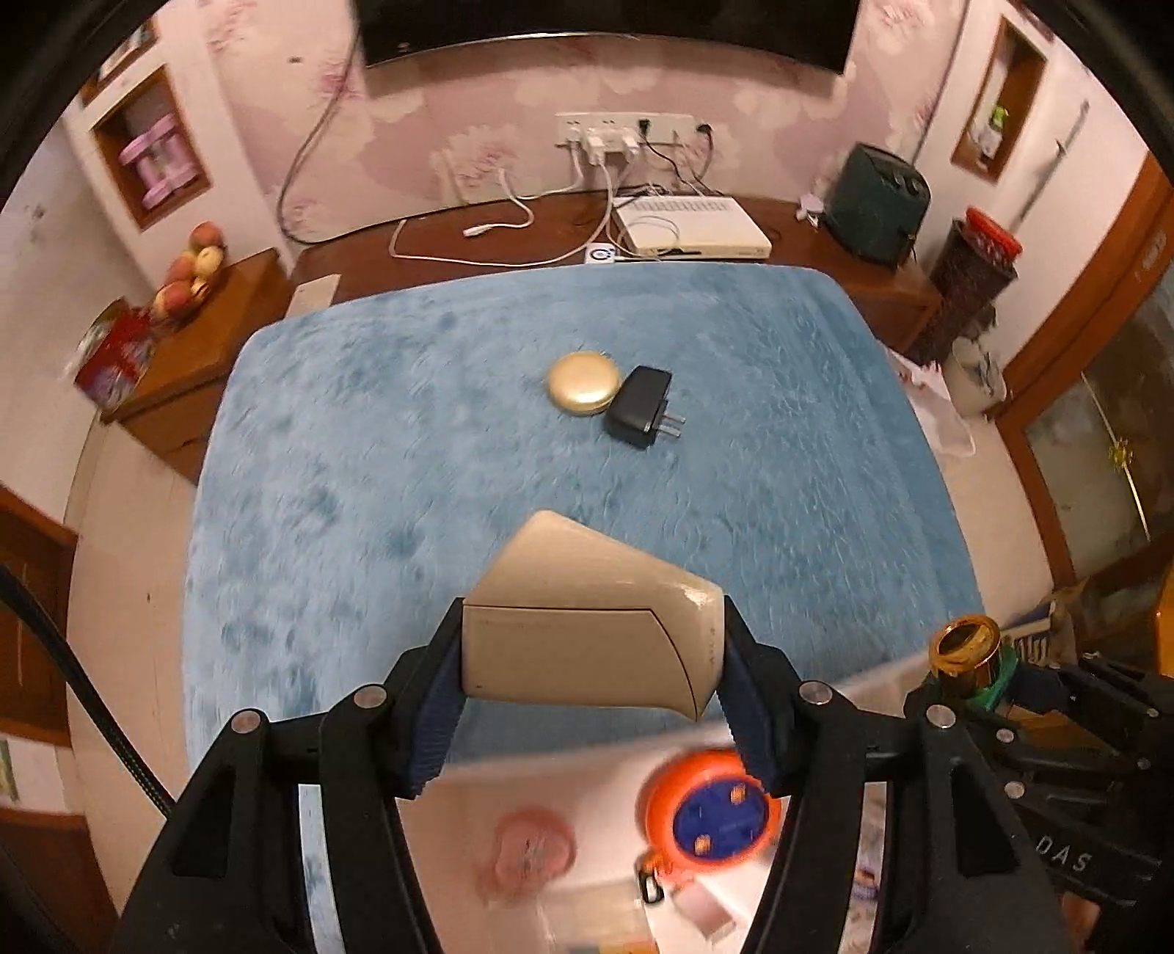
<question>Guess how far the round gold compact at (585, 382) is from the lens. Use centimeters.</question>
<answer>The round gold compact at (585, 382) sits about 31.8 centimeters away.</answer>
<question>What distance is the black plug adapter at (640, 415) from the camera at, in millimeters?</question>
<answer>It's 300 millimeters away.</answer>
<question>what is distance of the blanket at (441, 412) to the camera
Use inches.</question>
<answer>Its depth is about 12.8 inches.</answer>
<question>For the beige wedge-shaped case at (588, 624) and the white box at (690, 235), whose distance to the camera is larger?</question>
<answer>The white box is the farther one.</answer>
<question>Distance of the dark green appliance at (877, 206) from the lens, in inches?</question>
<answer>I'd estimate 30.3 inches.</answer>
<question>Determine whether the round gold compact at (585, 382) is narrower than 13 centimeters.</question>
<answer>yes</answer>
